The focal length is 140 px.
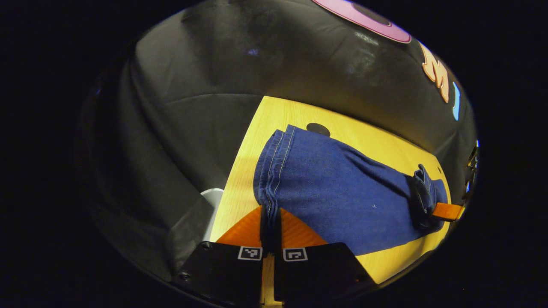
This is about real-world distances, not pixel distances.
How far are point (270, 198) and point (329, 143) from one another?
0.491 feet

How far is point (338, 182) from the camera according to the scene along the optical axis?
0.570ft

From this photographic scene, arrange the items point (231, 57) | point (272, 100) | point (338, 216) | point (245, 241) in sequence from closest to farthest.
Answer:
point (245, 241) → point (338, 216) → point (231, 57) → point (272, 100)

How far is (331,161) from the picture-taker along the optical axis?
19.9 cm

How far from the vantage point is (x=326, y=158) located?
0.653ft

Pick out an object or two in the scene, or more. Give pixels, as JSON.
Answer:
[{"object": "yellow wooden table", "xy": [274, 115]}]

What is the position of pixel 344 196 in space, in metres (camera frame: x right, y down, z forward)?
(0.096, 0.062, 0.159)

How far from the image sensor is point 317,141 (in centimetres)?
22.3

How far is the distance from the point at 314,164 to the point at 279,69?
25.4 centimetres

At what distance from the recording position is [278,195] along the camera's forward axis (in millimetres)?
148

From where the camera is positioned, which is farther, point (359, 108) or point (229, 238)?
point (359, 108)

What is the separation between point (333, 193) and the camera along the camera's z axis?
0.161 m

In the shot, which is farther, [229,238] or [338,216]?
[338,216]

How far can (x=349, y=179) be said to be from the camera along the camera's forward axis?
0.603 ft

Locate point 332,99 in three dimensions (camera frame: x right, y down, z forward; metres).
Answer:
(0.156, -0.168, 0.307)

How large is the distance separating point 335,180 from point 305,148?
0.070 metres

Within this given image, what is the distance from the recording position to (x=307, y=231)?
0.280 ft

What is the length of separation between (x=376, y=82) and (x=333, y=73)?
12.9 cm
